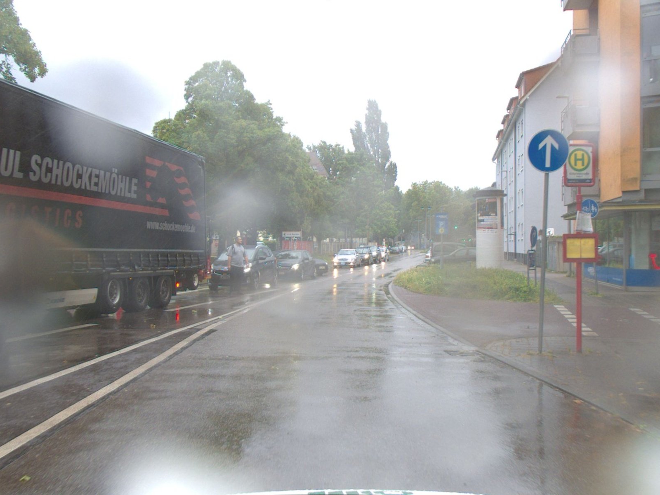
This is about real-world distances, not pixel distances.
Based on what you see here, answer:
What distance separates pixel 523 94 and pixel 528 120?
37cm

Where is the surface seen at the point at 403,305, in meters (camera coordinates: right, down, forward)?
(2.03, 1.53, 18.41)

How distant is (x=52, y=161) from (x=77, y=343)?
3448 mm

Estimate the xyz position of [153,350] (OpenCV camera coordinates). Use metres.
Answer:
(-2.45, 1.37, 9.25)

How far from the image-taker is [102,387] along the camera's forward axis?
691cm

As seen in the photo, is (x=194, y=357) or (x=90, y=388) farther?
(x=194, y=357)

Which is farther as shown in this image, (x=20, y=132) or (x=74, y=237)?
(x=74, y=237)

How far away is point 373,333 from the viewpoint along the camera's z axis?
39.6ft

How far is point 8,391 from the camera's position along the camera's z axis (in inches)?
251

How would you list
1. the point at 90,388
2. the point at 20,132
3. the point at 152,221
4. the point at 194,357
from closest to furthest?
the point at 90,388, the point at 194,357, the point at 20,132, the point at 152,221

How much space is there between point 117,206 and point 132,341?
5.48 metres

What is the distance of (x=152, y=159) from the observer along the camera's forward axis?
53.3 feet

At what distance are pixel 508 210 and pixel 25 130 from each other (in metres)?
8.04

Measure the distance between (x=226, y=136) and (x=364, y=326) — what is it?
20.5 metres

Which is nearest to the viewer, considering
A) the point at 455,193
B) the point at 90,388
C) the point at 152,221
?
the point at 90,388

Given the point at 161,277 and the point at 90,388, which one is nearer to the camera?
the point at 90,388

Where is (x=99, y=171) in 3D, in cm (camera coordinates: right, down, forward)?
(-483, -151, 1394)

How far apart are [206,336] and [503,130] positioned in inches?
216

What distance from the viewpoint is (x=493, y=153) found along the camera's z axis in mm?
9743

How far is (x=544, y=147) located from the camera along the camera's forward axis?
9560mm

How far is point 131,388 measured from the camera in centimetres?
696

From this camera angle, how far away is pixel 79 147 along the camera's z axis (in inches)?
517

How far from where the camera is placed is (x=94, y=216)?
1338 cm
